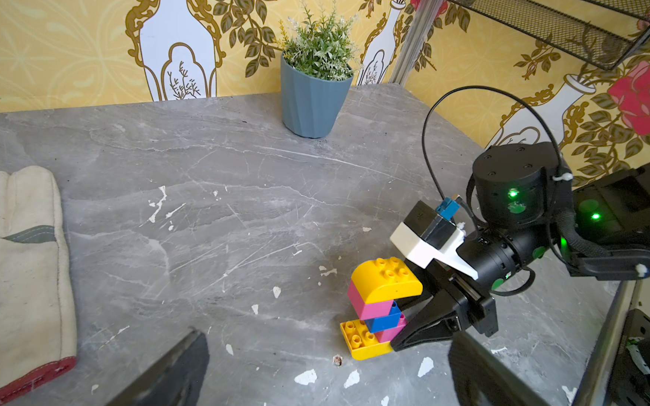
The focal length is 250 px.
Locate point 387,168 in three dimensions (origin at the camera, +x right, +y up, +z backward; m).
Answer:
(0.130, 0.067, -0.517)

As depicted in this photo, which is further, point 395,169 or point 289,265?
point 395,169

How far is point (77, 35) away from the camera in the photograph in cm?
37.6

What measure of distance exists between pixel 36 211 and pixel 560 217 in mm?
525

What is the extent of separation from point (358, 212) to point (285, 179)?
134 millimetres

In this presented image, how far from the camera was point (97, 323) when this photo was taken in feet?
0.778

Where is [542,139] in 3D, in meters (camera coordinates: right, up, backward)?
(0.551, 0.151, -0.633)

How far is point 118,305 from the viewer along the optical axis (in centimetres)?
25.1

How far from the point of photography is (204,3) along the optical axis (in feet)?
1.456

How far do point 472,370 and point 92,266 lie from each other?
351 mm

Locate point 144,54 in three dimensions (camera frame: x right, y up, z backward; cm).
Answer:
(-31.7, 24.4, -43.8)

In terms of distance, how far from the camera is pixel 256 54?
1.818 feet

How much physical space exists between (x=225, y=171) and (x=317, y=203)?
0.156m

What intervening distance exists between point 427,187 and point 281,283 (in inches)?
13.92

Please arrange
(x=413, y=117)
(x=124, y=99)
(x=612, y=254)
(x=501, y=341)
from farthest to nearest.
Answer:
1. (x=413, y=117)
2. (x=124, y=99)
3. (x=501, y=341)
4. (x=612, y=254)

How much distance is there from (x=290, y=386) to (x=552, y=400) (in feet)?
1.018

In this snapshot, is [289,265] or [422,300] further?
[289,265]

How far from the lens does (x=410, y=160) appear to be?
557 mm

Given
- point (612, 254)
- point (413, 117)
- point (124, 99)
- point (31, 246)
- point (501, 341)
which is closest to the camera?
point (612, 254)

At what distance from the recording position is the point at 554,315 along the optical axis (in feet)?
1.237

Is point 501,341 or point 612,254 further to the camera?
point 501,341

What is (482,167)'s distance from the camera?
24.3cm

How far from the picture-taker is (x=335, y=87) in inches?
17.10
